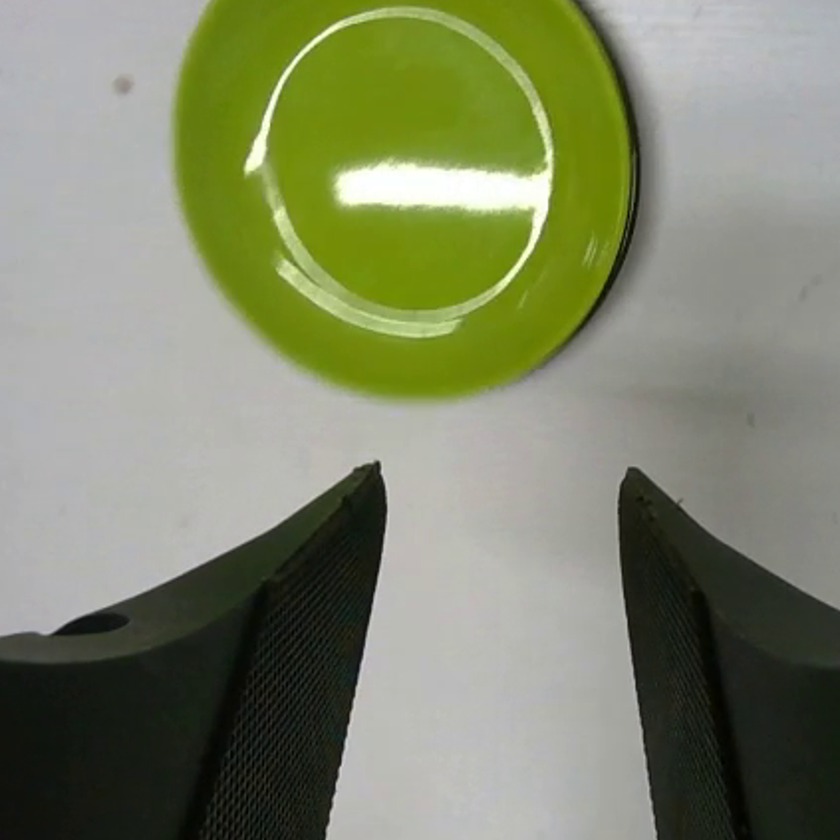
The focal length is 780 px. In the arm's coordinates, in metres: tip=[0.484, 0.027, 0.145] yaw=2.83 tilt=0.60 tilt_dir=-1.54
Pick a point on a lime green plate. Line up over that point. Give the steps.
Lime green plate: at (404, 147)
Going straight down, the gripper lands at: (601, 327)
Gap right in the picture ≈ -0.067 m
Gap up in the picture ≈ 0.059 m
Picture right, in the arm's axes = (cos(yaw), sin(yaw)) = (cos(2.83), sin(2.83)) = (-0.952, 0.307)
Picture up, in the arm's axes = (-sin(yaw), cos(yaw)) = (-0.307, -0.952)
Move = gap right × picture right + gap up × picture up = -0.067 × (-0.952, 0.307) + 0.059 × (-0.307, -0.952) = (0.046, -0.077) m
New position = tip + move = (0.484, 0.027) + (0.046, -0.077) = (0.530, -0.050) m
Length of the move = √(0.046² + (-0.077)²) = 0.090 m
Lined up to begin with (within 0.02 m)? 0.090 ≥ 0.02, so no
